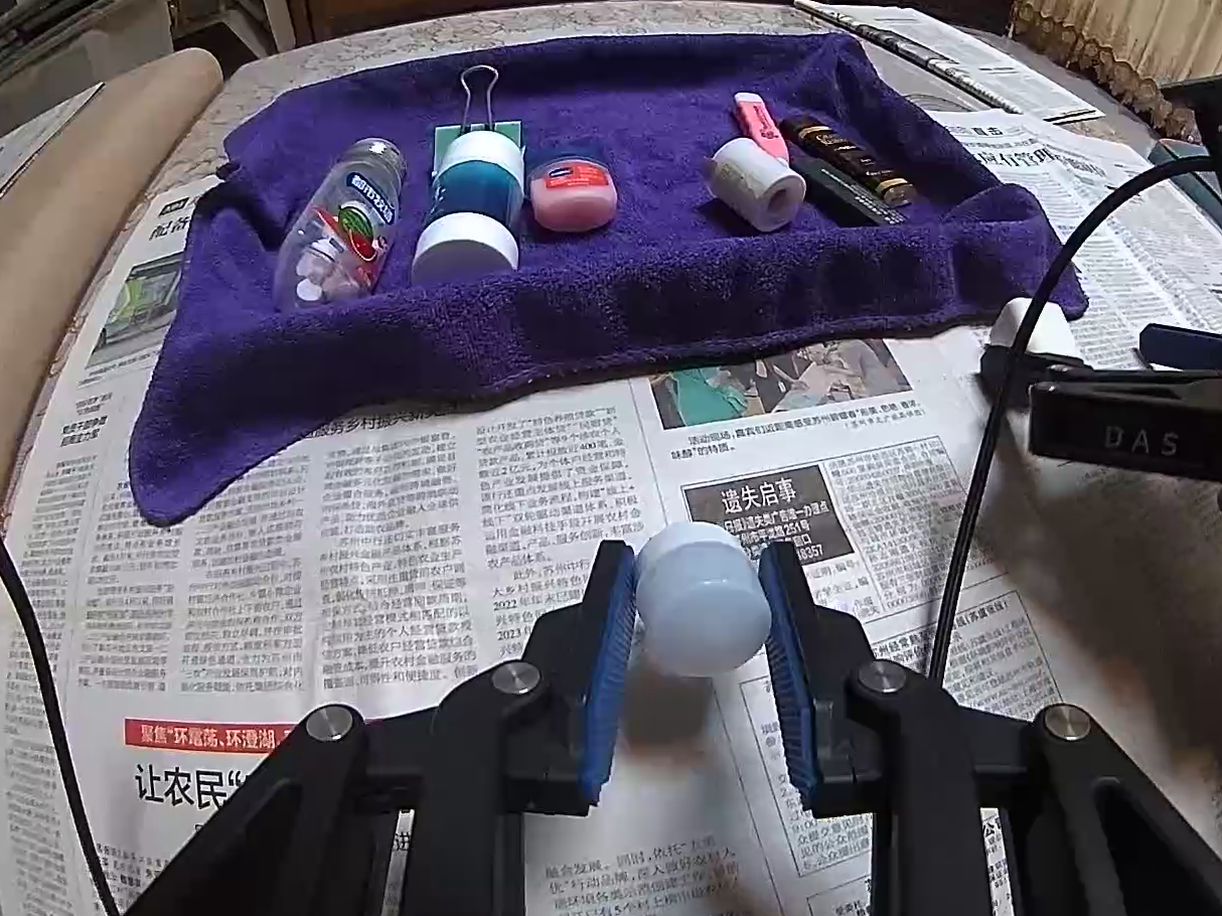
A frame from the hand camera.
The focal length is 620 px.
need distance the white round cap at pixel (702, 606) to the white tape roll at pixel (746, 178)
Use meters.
0.178 meters
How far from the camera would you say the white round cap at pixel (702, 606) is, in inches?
4.0 inches
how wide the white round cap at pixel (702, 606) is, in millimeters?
22 millimeters
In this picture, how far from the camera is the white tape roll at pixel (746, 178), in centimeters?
23.0 centimeters
